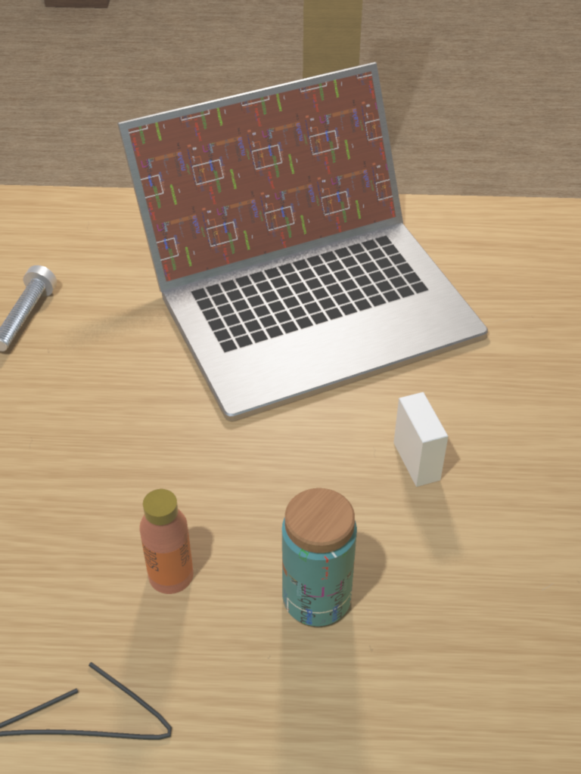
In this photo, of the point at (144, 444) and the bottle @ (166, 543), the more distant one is the point at (144, 444).
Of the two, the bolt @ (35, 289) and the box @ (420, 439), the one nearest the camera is the box.
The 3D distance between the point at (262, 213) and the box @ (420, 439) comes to 0.4 meters.
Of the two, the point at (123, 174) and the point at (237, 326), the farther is the point at (123, 174).
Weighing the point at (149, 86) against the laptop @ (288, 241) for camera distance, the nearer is the laptop @ (288, 241).
